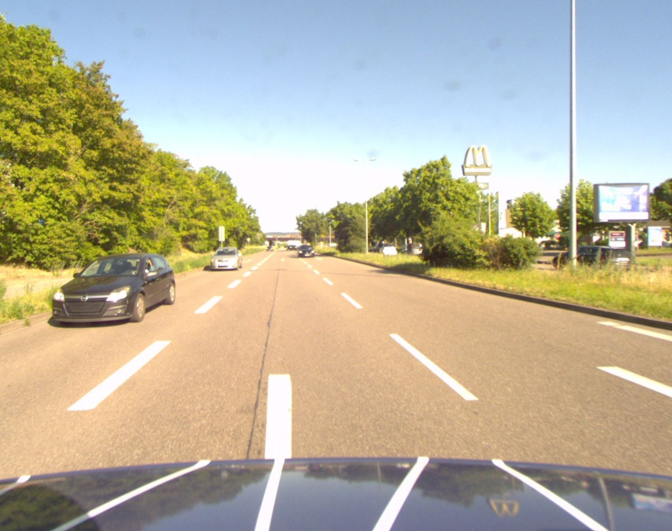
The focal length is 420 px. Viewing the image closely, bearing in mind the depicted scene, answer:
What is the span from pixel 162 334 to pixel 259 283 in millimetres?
10018

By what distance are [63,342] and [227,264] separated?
1865 centimetres

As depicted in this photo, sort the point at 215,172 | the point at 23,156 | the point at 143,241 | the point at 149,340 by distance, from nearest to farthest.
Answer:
the point at 149,340
the point at 23,156
the point at 143,241
the point at 215,172

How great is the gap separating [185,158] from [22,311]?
1973 inches

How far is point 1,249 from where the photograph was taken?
1471 centimetres

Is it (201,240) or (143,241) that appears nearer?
(143,241)

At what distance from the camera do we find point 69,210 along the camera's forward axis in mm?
17103

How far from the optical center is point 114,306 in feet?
27.2

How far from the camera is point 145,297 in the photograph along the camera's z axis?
29.1 feet

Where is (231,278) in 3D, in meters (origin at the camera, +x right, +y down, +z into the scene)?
(-5.71, 0.65, 20.58)

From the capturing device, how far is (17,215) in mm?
14284

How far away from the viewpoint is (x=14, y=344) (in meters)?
6.99

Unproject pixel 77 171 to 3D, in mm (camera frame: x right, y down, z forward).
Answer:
(-11669, -4097, 16865)

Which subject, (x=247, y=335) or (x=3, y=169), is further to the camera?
(x=3, y=169)

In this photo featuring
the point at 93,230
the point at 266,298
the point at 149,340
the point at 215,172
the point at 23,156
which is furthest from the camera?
the point at 215,172

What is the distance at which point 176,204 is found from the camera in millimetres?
42271

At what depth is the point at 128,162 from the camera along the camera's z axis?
73.8 feet

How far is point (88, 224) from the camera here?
2088 centimetres

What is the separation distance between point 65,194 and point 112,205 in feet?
32.5

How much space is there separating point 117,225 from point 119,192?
6.20 feet

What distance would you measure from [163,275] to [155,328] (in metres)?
2.30

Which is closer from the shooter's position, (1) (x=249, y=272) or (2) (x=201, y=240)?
(1) (x=249, y=272)

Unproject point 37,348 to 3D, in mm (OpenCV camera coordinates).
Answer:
(-5323, 1456, 6714)
